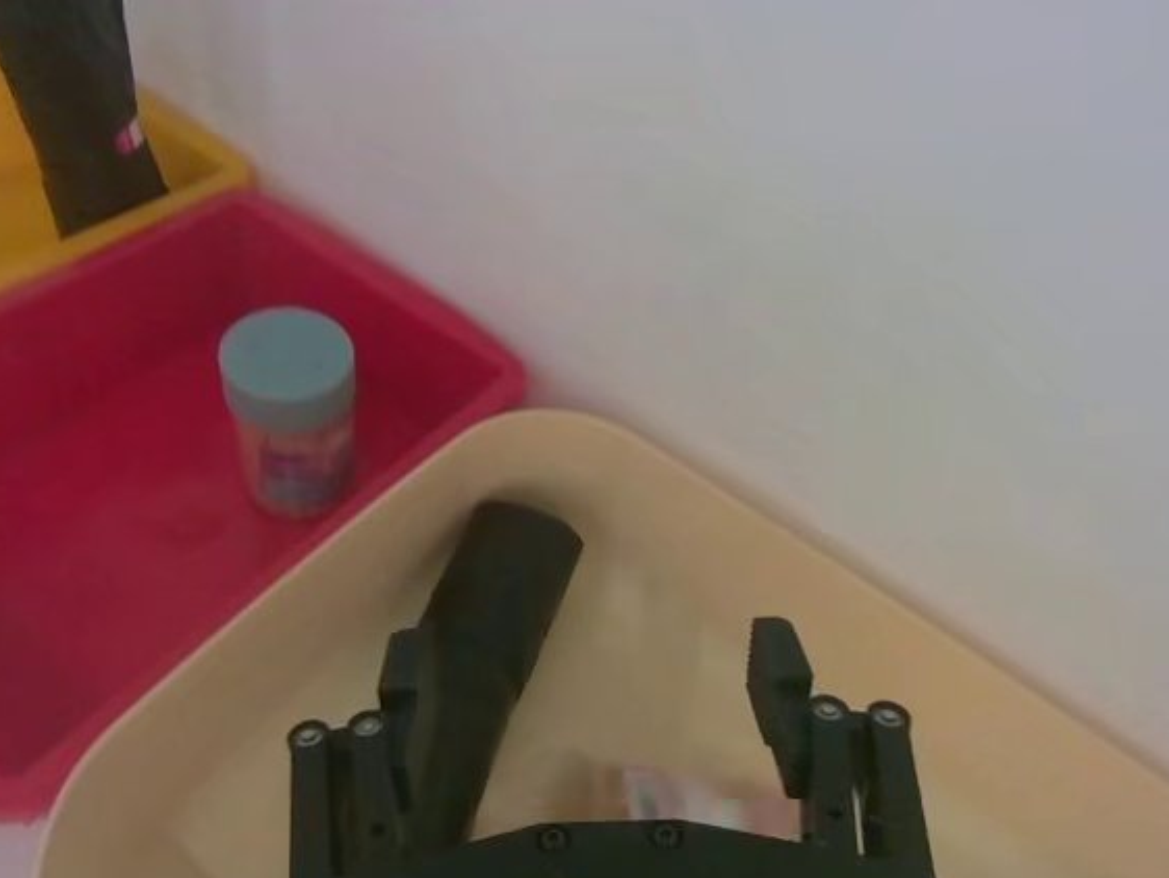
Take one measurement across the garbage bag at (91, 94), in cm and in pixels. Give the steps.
Physical size ~ 4.7 cm
Edge pixels: (21, 119), (134, 79)
Size in the image = sqrt((134 - 21)**2 + (119 - 79)**2) = 120 px
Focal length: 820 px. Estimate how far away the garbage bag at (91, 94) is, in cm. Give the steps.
Depth = focal length * physical size / size in the image = 820 * 4.7 / 120 = 32.1 cm
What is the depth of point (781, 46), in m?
0.225
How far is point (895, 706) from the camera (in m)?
0.150
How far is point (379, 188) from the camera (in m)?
0.355
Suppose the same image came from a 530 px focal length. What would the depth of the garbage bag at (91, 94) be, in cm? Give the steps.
Depth = focal length * physical size / size in the image = 530 * 4.7 / 120 = 20.8 cm
